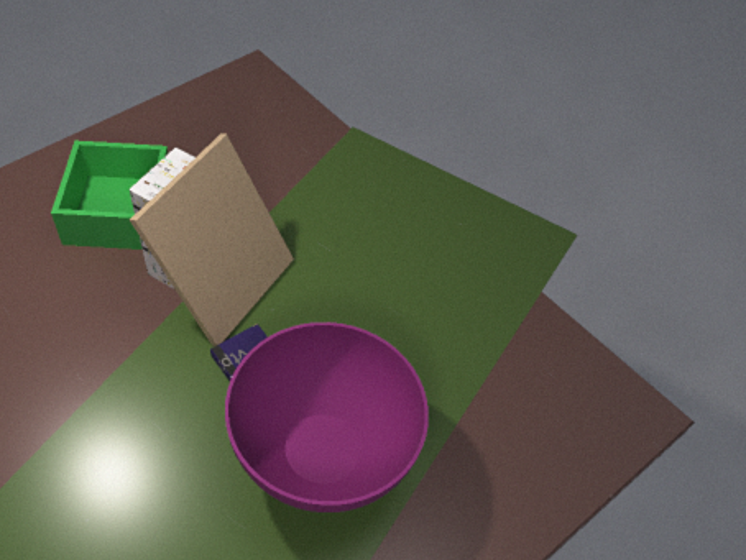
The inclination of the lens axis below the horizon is 53 degrees.
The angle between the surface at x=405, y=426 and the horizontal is 62 degrees.
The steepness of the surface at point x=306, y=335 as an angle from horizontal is 81 degrees.
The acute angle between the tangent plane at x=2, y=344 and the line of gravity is 90 degrees.
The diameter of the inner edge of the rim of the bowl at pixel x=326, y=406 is 15.4 centimetres.
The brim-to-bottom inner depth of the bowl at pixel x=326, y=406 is 7.6 centimetres.
